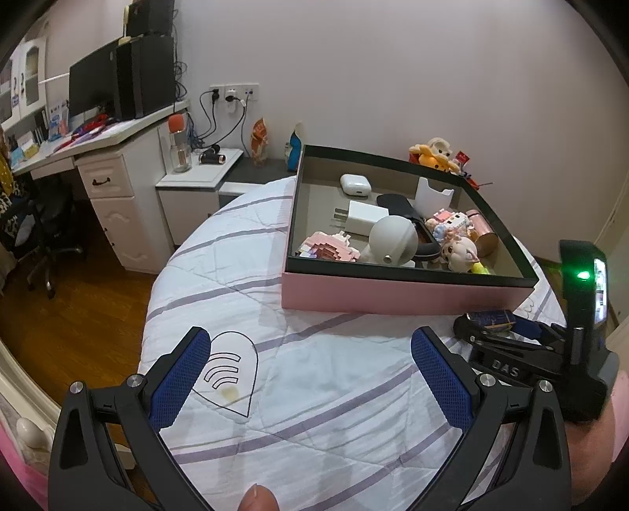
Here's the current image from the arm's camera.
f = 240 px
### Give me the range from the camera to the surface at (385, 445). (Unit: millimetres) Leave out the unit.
126

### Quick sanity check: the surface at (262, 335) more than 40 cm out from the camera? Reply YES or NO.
NO

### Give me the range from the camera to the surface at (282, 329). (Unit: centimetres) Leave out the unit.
18.8

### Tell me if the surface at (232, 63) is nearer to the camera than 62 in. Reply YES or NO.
YES

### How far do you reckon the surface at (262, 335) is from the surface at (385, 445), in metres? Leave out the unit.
0.128

